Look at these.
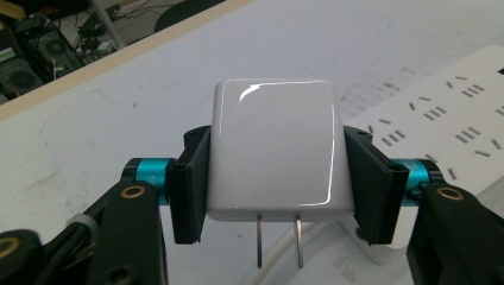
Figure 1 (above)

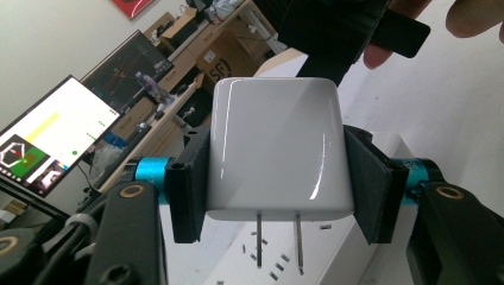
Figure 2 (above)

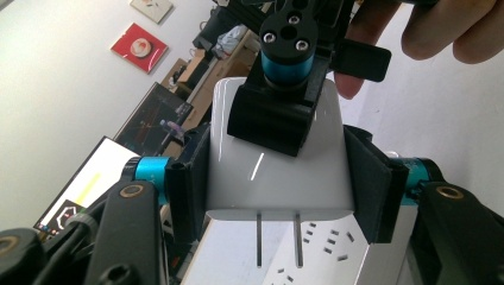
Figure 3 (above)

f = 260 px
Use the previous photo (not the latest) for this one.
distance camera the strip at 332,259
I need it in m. 0.140
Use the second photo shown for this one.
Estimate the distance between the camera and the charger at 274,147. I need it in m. 0.079
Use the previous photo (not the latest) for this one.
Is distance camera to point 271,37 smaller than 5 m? Yes.
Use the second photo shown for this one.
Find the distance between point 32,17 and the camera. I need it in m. 2.219
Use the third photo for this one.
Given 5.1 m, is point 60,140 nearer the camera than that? Yes.
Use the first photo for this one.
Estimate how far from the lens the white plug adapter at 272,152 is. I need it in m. 0.075
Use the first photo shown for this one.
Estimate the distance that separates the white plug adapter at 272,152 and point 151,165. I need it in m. 0.034
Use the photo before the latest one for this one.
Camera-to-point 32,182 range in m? 1.361
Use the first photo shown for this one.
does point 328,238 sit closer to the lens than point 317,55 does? Yes.
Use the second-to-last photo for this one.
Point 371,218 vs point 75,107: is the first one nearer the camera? Yes.
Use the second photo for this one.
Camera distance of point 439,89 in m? 0.207
